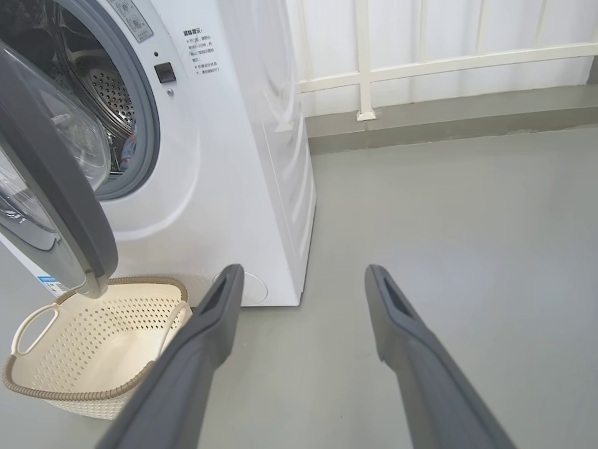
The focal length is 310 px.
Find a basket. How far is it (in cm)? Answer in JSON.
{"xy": [85, 363], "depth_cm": 59.9}
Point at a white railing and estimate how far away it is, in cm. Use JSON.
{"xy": [359, 78], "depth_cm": 111.5}
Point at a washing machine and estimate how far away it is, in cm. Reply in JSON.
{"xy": [157, 161], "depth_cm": 46.2}
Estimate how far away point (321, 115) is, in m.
1.302
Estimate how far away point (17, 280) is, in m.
0.889
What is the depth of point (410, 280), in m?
0.626
